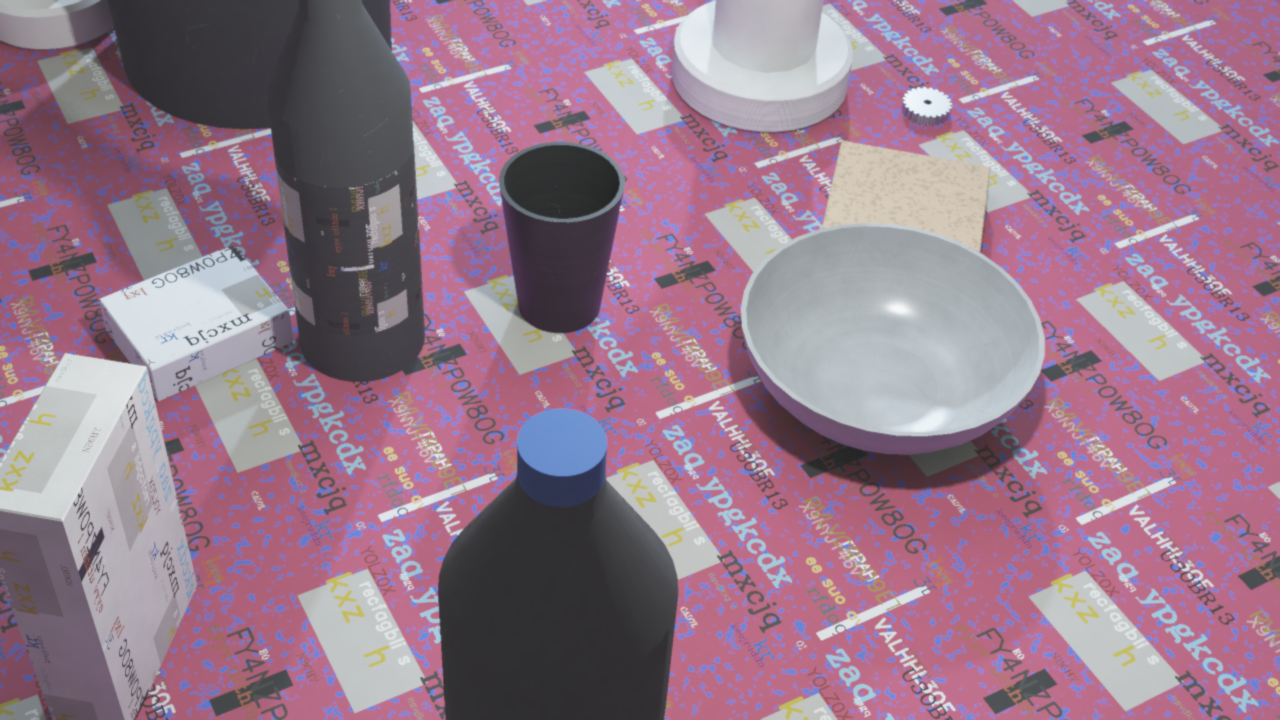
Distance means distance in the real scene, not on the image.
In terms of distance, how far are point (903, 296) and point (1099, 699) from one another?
0.291 m

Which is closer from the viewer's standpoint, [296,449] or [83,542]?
[83,542]

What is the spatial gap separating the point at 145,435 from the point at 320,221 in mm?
178

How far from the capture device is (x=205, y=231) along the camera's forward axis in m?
1.079

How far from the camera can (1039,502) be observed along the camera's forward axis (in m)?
0.953

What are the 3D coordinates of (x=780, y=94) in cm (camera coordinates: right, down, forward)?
(9.8, -18.5, 115.8)

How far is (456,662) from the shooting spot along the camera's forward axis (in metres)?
0.600

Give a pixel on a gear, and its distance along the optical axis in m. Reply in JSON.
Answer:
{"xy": [926, 106], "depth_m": 1.199}

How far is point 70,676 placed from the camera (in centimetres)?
78.8

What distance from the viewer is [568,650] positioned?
0.574 metres

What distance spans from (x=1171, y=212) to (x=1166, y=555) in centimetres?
30.7

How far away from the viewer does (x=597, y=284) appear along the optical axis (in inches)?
39.77

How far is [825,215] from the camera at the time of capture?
108.5 centimetres

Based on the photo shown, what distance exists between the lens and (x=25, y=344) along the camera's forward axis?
1001 millimetres

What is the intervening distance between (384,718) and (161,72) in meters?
0.522

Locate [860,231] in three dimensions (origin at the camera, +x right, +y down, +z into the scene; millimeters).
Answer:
(137, -80, 1033)

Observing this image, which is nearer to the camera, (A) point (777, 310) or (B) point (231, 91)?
(A) point (777, 310)

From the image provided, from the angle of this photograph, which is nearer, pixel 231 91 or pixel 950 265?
pixel 950 265
